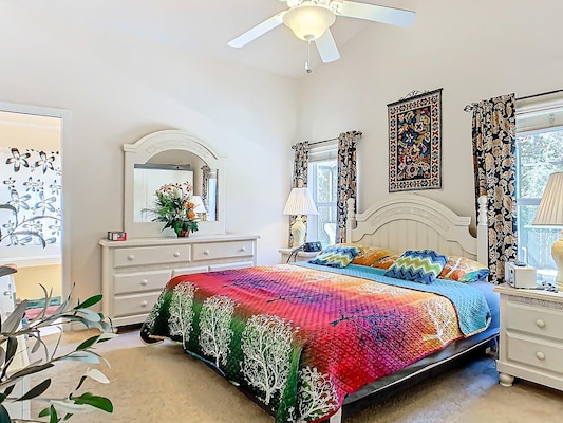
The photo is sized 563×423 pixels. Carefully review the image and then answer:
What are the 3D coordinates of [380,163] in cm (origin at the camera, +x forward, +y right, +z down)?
(437, 114, -55)

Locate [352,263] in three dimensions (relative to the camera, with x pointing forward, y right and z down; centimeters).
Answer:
(391, 72, 53)

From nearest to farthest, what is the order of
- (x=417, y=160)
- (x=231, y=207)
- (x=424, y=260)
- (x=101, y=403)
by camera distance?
(x=101, y=403)
(x=424, y=260)
(x=417, y=160)
(x=231, y=207)

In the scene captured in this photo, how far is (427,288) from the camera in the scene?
2860 millimetres

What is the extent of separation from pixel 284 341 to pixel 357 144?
10.2 feet

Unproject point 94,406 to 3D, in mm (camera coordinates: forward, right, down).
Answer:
(675, -316, 330)

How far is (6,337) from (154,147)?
3998mm

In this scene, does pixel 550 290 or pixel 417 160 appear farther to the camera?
pixel 417 160

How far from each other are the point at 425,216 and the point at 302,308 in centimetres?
199

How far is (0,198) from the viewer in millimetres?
5218

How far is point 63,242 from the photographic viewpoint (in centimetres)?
401

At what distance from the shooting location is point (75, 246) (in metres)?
4.07

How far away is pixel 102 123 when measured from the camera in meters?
4.21

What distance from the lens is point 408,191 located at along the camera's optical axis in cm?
405

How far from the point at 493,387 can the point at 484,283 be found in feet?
2.77

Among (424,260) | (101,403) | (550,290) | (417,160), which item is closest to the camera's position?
(101,403)

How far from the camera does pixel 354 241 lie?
4504 mm

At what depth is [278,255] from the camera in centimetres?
552

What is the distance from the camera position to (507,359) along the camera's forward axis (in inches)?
104

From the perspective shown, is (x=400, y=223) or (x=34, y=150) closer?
(x=400, y=223)

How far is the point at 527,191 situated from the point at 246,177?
3.28 m

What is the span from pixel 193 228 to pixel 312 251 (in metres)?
1.44

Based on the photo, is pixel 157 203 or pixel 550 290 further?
pixel 157 203
